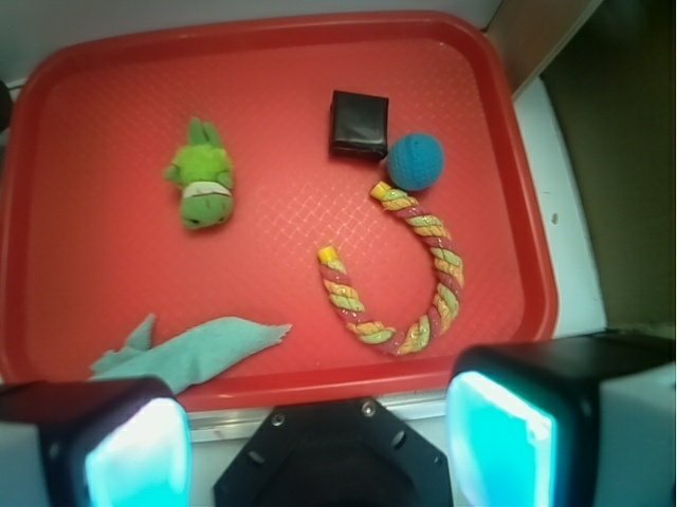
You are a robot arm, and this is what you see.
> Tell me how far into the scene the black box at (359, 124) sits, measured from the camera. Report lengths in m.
0.257 m.
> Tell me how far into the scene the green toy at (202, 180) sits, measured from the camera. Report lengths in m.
0.243 m.
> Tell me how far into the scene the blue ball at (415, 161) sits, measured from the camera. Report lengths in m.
0.242 m.
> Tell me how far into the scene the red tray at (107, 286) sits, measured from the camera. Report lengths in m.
0.252 m.
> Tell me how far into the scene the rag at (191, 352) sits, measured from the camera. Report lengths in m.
0.233 m.
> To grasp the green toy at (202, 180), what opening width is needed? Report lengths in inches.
1.7 in.
